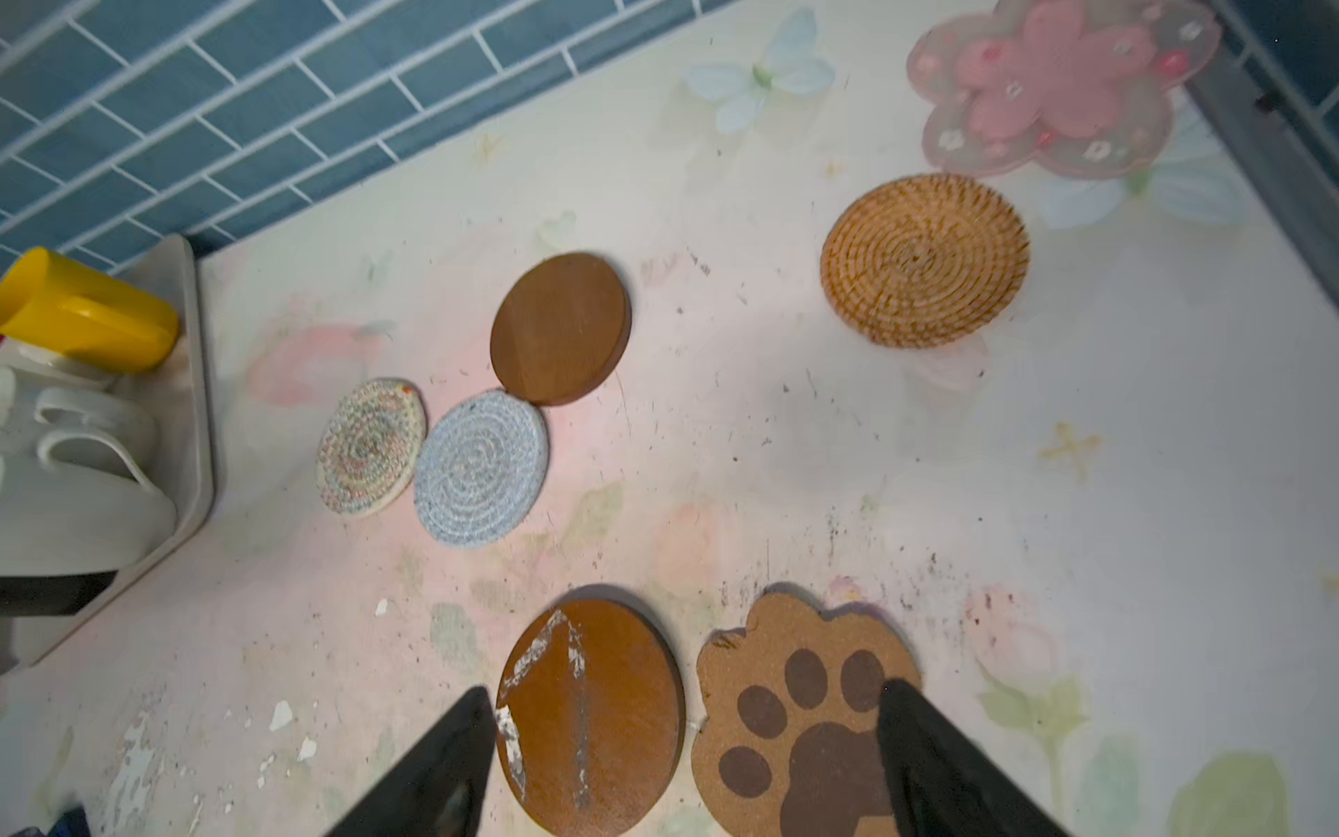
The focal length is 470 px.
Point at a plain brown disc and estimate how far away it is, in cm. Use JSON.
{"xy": [565, 315], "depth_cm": 33.6}
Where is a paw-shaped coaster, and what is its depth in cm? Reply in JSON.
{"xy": [788, 768], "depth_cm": 22.4}
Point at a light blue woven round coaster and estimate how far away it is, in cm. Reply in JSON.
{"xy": [485, 448], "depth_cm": 33.3}
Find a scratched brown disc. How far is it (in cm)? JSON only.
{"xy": [588, 690], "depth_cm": 25.8}
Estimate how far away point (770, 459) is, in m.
0.272
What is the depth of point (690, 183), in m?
0.350
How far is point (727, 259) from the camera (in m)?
0.320
